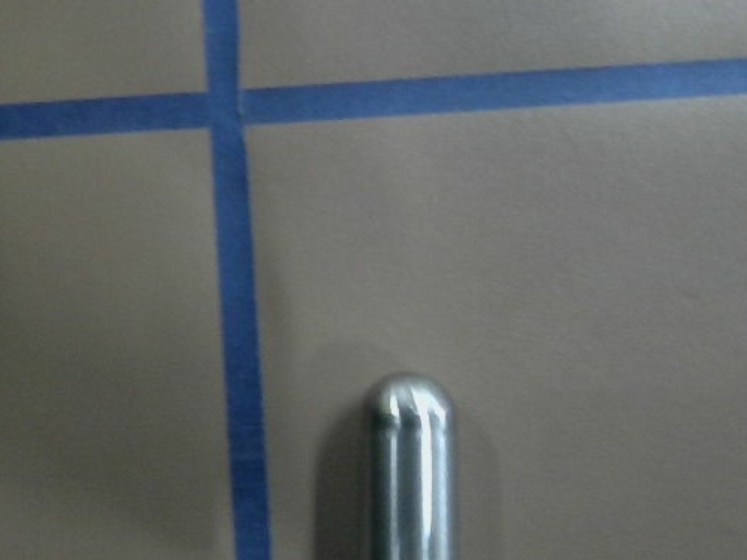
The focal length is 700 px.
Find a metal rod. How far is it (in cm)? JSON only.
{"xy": [419, 469], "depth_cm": 17.4}
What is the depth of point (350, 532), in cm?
18.2
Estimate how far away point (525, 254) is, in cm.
18.5
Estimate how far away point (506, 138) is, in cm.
18.7
